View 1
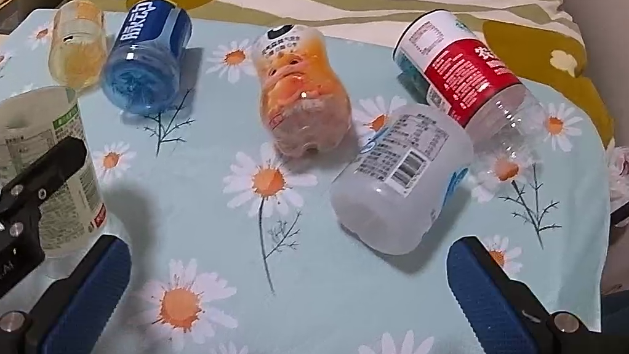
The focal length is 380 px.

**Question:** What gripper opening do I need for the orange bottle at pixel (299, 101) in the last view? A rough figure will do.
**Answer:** Something like 5 centimeters.

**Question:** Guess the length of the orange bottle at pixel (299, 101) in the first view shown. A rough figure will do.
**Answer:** About 10 centimeters, I think.

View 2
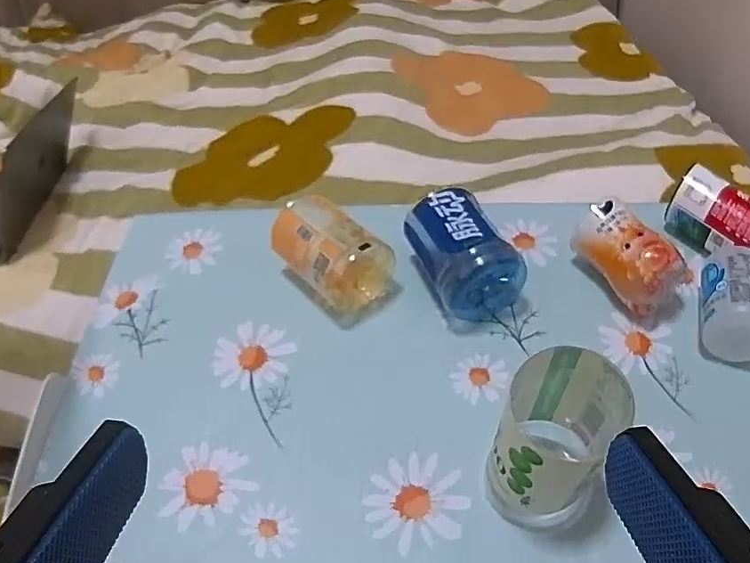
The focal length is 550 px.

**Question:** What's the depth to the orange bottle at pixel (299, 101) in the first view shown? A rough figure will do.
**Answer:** It's 23 centimeters away.

